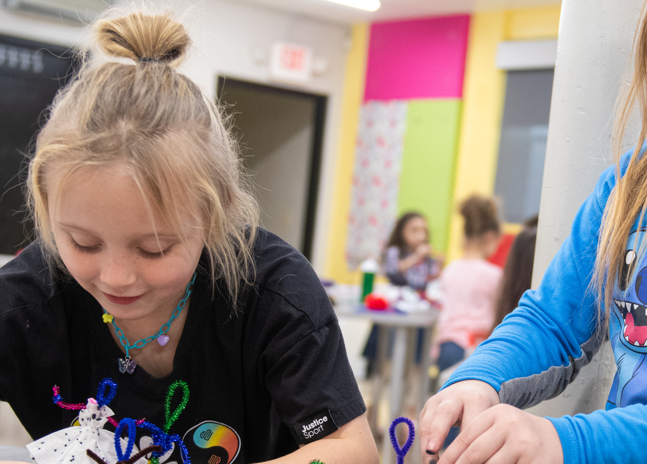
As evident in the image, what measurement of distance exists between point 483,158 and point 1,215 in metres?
3.75

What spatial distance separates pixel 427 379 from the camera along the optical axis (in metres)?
5.51

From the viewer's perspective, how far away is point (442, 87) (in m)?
7.91

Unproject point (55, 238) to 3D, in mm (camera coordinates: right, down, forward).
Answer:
(-287, 8, 1076)

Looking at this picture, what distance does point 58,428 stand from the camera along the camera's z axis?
1.23m

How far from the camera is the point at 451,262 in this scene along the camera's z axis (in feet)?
23.4

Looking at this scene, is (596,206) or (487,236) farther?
(487,236)

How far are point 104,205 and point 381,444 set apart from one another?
4205mm

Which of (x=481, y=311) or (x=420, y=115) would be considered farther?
(x=420, y=115)

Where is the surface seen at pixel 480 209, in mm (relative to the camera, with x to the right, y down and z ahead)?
(850, -124, 5206)

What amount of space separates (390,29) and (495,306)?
5.71 metres

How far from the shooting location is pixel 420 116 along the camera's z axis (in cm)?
806

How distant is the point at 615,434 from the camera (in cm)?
80

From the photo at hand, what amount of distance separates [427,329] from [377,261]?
258cm

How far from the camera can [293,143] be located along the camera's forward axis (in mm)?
9370

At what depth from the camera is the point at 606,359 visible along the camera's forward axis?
1303mm

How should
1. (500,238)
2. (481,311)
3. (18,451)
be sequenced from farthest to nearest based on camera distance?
(500,238) > (481,311) > (18,451)

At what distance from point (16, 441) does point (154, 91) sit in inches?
137

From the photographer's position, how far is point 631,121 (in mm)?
1325

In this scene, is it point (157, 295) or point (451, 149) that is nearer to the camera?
point (157, 295)

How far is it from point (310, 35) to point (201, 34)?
25.4 feet

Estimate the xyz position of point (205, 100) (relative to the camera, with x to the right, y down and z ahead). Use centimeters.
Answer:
(-13, -15, 113)

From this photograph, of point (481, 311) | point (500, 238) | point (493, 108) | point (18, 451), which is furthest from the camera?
point (493, 108)
